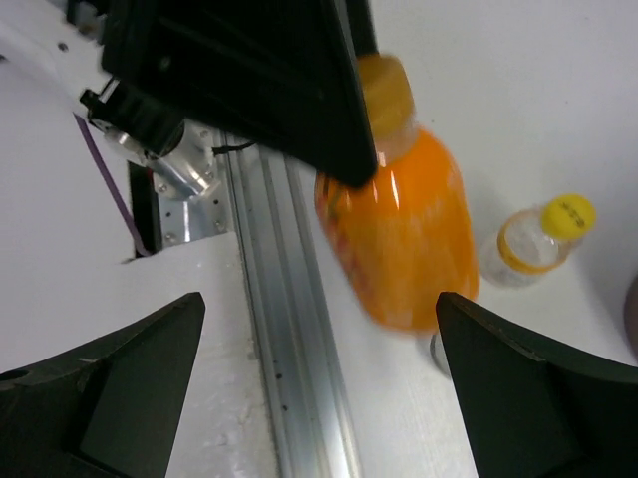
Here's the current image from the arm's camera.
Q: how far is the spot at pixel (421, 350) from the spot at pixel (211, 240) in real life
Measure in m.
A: roughly 0.258 metres
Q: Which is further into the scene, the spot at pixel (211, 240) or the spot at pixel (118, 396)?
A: the spot at pixel (211, 240)
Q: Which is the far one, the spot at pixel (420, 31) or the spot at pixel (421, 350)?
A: the spot at pixel (420, 31)
